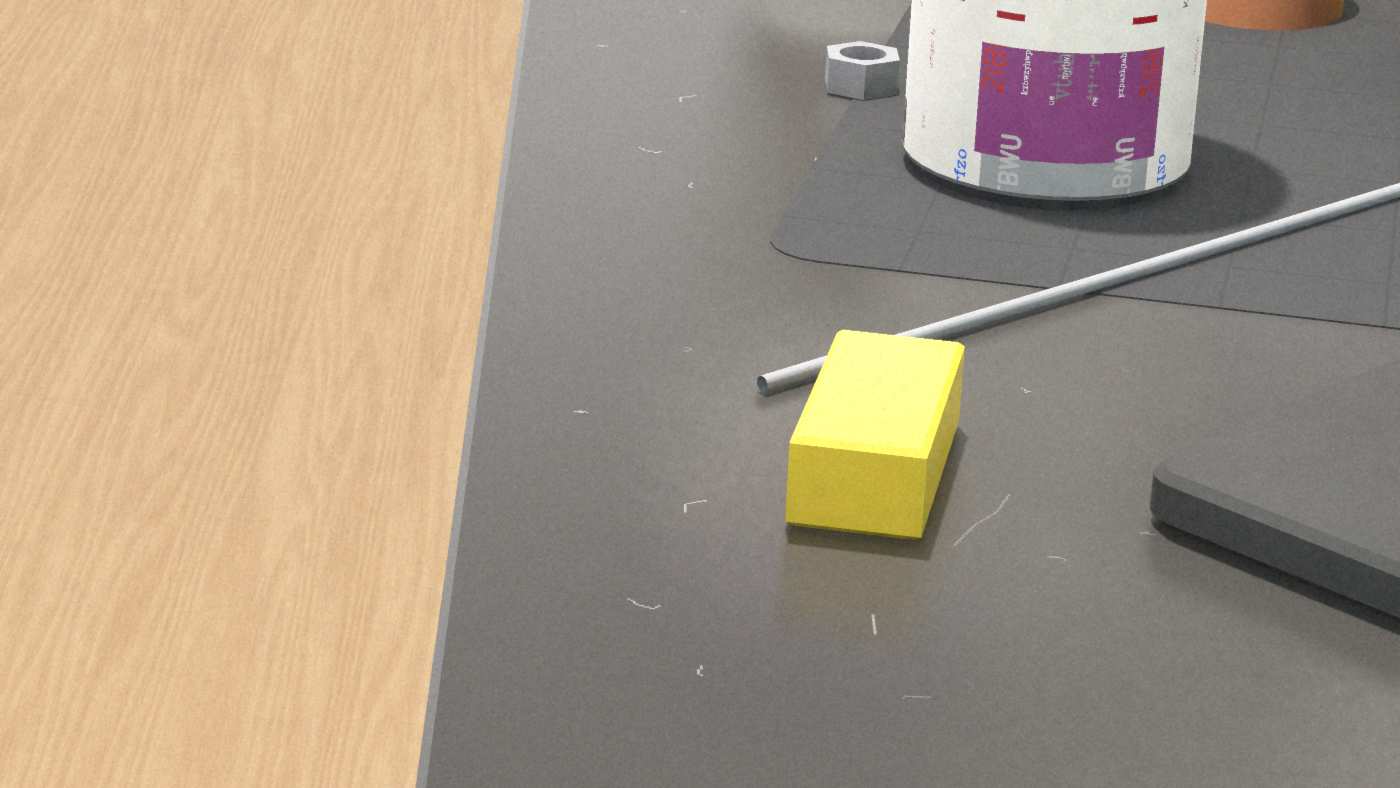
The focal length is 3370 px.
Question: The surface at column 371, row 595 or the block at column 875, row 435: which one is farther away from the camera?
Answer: the surface at column 371, row 595

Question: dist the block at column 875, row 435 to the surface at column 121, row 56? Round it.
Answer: 311 cm

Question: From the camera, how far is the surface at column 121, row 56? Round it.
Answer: 368 cm

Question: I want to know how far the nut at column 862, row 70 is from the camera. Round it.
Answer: 91 cm

